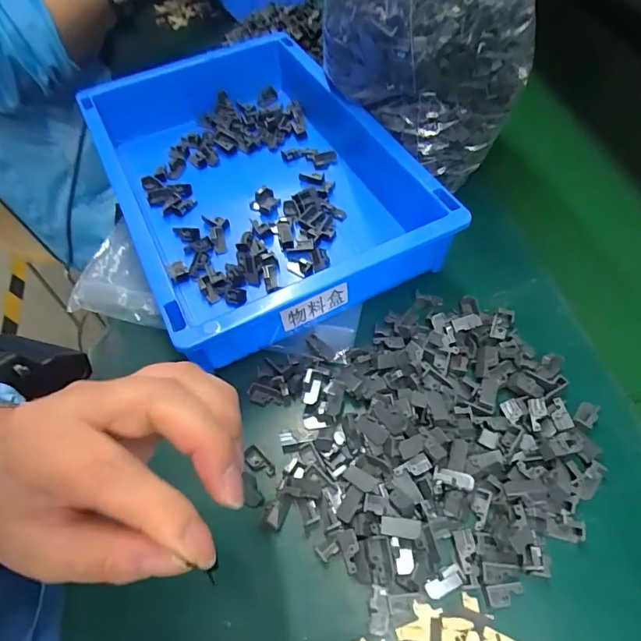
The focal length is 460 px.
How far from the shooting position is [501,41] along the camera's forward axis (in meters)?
0.322

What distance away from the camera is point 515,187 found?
90.6cm

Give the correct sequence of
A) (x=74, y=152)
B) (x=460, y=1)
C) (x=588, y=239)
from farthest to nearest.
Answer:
(x=588, y=239)
(x=74, y=152)
(x=460, y=1)

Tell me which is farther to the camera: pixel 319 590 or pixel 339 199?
pixel 339 199

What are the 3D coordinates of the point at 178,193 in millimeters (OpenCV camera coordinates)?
(-126, -113, 408)

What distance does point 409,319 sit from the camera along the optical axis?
330mm

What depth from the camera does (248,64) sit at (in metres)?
0.456

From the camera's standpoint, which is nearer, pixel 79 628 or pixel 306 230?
pixel 79 628

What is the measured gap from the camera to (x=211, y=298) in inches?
13.67

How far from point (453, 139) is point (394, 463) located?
25.4cm

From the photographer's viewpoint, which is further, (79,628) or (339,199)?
(339,199)

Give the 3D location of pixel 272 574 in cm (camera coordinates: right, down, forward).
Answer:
(-2.7, 14.3, 25.8)

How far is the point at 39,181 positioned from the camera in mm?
652

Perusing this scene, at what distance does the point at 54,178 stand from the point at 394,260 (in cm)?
56.8

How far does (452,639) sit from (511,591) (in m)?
0.041

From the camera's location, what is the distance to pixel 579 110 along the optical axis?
0.762 m

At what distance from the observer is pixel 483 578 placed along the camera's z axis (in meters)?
0.246

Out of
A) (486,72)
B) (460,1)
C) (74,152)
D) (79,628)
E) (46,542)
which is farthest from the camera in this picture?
(74,152)

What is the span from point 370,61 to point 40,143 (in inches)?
20.60

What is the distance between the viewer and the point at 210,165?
43.0 cm

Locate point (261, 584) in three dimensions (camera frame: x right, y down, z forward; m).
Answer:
(-0.033, 0.147, 0.255)

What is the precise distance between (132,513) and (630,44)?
86.2 centimetres
